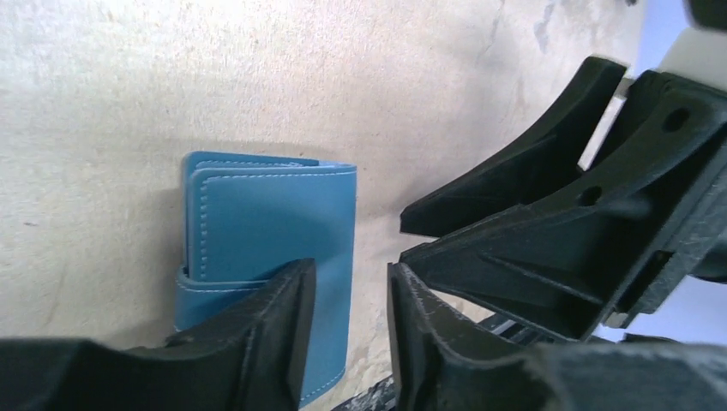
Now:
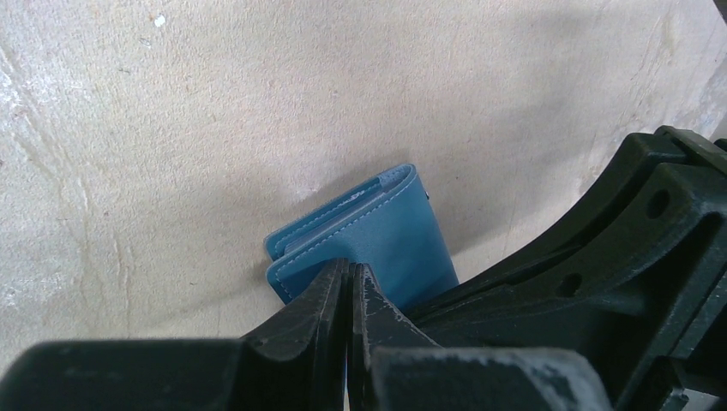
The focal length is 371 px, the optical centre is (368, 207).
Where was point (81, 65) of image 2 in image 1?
out of view
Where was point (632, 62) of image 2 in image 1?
[500, 108]
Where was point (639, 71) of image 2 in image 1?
[505, 117]
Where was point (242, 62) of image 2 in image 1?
out of view
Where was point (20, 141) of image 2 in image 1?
out of view
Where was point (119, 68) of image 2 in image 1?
out of view
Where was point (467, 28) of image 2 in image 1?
[381, 30]
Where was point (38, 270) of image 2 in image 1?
out of view
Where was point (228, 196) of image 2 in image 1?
[111, 117]
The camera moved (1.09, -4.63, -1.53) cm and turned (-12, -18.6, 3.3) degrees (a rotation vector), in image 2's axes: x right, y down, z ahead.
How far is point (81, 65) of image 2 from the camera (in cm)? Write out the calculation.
Same point in image 1: out of view, so can't triangulate
Estimated depth ≈ 11.1 cm
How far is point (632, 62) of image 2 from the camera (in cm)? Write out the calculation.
Same point in image 1: (500, 108)
Lens distortion: small
Without the rotation = (500, 108) rotated by (12, 18.6, -3.3) degrees = (672, -28)
Shift in y = -28 - 62 = -90 px
Pixels from centre = -28 - 207 = -235 px
Depth = (focal length × move down - pixels from centre × move ahead) / shift = (371 × (-4.63) - (-235) × (-1.53)) / (-90) = (-1717.73 - 359.55) / (-90) = -2077.28 / (-90) = 23.1 cm
